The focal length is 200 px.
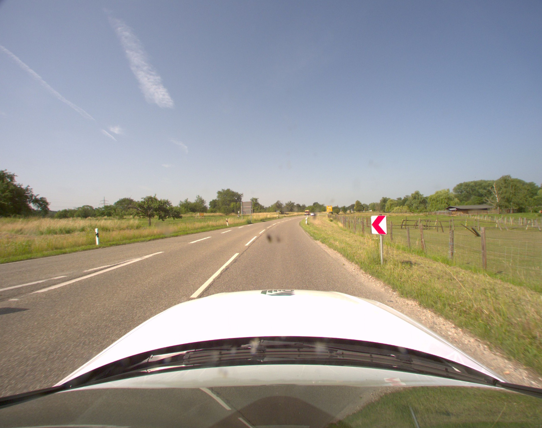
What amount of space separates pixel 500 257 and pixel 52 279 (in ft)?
57.9

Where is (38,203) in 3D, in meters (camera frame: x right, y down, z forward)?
(-36.53, -1.40, 31.32)

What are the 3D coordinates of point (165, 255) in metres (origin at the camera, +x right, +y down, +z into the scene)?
(-4.22, 1.61, 7.82)

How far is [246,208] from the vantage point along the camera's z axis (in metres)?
39.1

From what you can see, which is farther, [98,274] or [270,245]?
[270,245]

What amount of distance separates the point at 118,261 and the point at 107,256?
1712 mm

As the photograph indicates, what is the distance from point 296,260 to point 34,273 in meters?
7.53

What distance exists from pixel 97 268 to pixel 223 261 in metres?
3.59

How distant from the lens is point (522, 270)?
7920mm

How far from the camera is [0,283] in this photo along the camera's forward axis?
4828 millimetres

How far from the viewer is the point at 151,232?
16349 mm

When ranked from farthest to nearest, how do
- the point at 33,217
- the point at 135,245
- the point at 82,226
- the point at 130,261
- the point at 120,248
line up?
the point at 33,217 → the point at 82,226 → the point at 135,245 → the point at 120,248 → the point at 130,261

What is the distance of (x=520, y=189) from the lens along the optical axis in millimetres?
71307

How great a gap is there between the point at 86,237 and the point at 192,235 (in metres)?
6.35

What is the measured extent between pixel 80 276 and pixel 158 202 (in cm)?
2615

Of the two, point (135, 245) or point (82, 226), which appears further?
point (82, 226)

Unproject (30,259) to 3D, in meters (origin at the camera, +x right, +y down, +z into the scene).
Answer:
(-10.13, 1.90, 8.40)

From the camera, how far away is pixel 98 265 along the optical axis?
6410 mm

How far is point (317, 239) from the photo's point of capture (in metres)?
11.6

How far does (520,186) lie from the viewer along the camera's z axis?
7090cm

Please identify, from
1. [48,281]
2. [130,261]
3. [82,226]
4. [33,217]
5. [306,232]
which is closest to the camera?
[48,281]

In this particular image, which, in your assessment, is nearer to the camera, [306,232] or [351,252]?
[351,252]

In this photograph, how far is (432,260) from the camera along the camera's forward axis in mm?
8110
